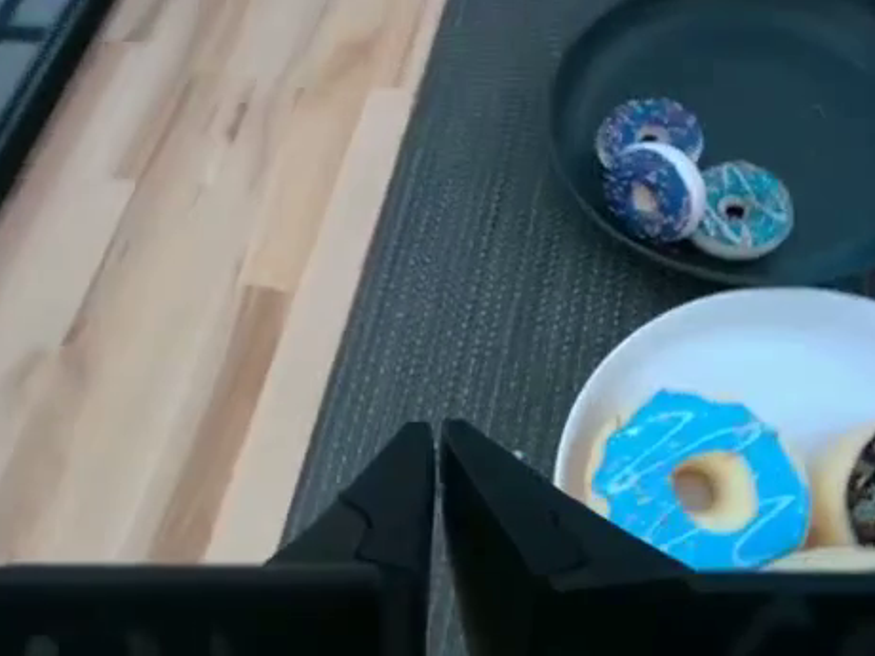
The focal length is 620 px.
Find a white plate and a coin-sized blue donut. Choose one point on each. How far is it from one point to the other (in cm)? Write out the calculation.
White plate: at (832, 360), depth ≈ 26.6 cm
Coin-sized blue donut: at (651, 179), depth ≈ 27.7 cm
Gap in the image plane ≈ 11.0 cm
Depth gap = 27.7 − 26.6 = 1.1 cm
Distance = √(gap in the image plane² + depth gap²) = √(11.0² + 1.1²) = 11.1 cm
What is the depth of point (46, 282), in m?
0.376
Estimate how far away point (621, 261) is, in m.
0.313
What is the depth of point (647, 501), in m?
0.237
